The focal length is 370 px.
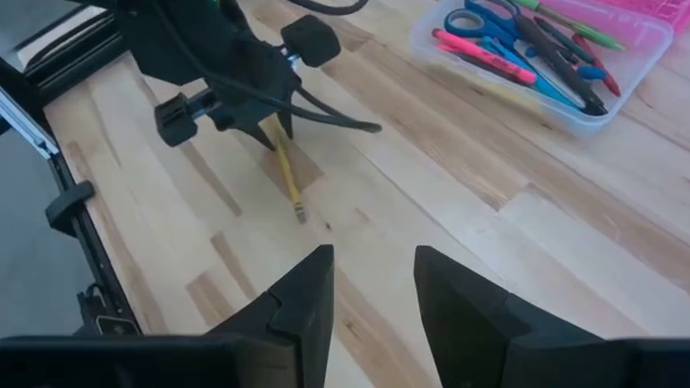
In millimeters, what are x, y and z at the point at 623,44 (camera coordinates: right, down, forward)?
(281, -151, 377)

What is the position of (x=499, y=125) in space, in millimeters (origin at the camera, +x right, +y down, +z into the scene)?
(155, -69, 376)

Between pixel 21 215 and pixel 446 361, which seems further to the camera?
pixel 21 215

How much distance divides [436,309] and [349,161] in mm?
310

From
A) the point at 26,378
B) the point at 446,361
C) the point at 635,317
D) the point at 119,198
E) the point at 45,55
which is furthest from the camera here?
the point at 45,55

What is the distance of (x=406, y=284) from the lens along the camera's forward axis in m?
0.32

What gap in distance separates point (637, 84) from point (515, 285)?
0.24 m

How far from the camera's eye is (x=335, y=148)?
40.3 cm

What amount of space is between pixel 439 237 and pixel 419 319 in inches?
2.94

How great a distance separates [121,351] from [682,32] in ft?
1.76

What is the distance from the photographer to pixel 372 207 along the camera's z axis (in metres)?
0.36

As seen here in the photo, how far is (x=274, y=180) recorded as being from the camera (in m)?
0.40

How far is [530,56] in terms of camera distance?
0.38 metres

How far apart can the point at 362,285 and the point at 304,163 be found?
148 millimetres

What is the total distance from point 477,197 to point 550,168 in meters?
0.07

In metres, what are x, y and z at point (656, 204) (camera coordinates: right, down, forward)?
(0.261, 0.009, 0.312)

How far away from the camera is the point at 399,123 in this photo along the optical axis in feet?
1.32

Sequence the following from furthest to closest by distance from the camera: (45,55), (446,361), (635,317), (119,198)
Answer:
(45,55), (119,198), (635,317), (446,361)

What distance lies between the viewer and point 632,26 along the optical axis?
363 millimetres

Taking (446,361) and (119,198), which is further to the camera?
(119,198)

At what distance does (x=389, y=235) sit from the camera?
0.34m

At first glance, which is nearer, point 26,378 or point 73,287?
point 26,378

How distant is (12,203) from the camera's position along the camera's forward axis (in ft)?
1.52
